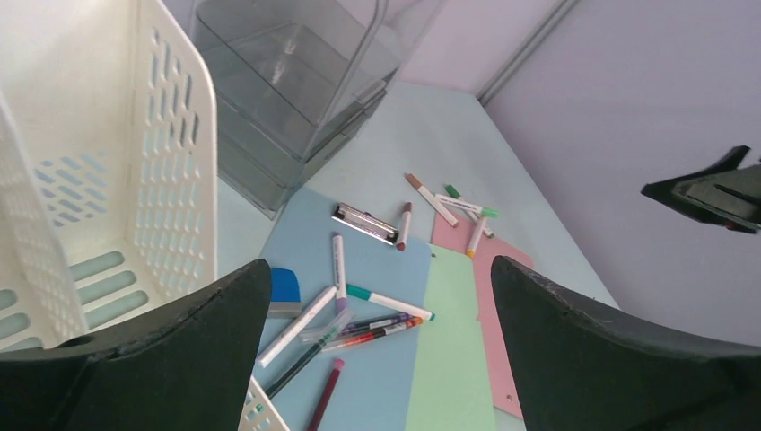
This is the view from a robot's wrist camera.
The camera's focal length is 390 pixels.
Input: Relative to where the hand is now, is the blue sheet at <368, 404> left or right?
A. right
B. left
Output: B
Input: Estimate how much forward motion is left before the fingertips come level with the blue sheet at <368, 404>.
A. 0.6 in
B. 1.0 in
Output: B
